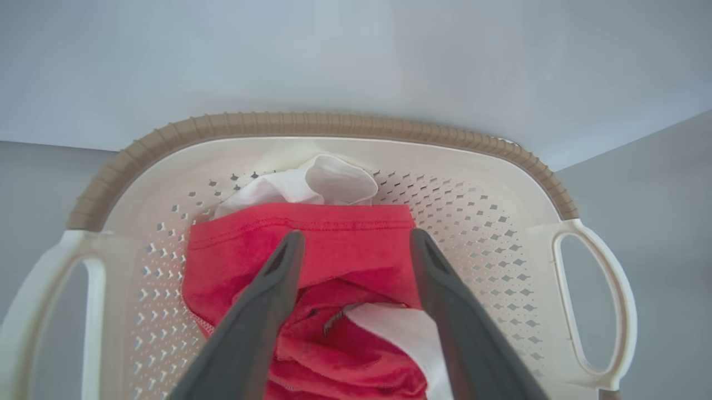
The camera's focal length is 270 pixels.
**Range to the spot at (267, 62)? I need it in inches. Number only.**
5.0

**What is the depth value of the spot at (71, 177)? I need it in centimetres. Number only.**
25.8

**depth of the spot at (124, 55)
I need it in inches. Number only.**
4.7

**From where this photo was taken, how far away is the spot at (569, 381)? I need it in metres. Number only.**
0.154

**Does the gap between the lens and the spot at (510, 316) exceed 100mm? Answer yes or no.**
yes

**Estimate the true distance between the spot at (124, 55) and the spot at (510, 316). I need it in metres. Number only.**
0.280

